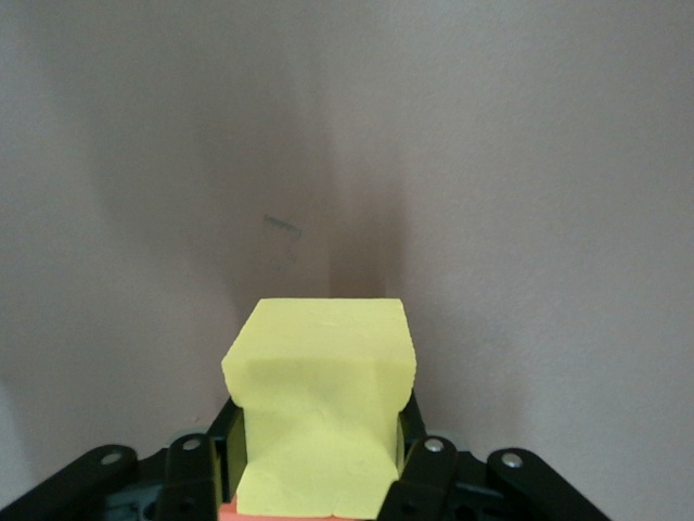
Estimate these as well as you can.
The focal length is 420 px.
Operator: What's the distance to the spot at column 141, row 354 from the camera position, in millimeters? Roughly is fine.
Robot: 228mm
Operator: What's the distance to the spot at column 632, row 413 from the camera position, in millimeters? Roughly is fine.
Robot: 214mm
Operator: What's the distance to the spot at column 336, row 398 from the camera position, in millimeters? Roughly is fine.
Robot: 142mm
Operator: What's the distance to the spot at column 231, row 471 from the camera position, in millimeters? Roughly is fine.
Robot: 126mm
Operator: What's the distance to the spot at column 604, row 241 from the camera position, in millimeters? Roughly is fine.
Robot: 197mm
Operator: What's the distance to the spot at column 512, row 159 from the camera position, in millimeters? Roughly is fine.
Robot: 192mm
